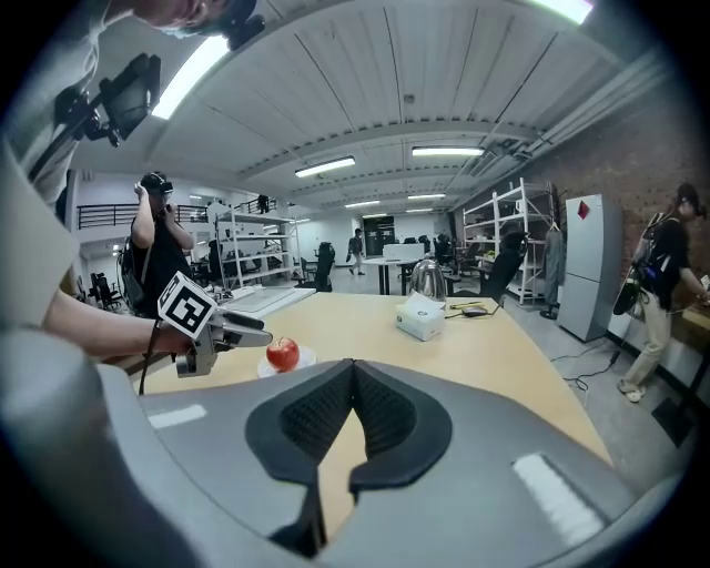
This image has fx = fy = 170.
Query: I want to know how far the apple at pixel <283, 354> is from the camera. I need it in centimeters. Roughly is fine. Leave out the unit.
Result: 34
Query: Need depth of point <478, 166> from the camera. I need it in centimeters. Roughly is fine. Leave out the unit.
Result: 273
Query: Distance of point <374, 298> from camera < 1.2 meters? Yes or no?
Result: yes
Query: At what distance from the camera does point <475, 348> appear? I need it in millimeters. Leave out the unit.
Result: 378
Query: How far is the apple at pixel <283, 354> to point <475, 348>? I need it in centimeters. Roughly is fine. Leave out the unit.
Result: 49
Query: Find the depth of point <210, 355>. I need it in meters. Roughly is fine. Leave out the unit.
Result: 0.20
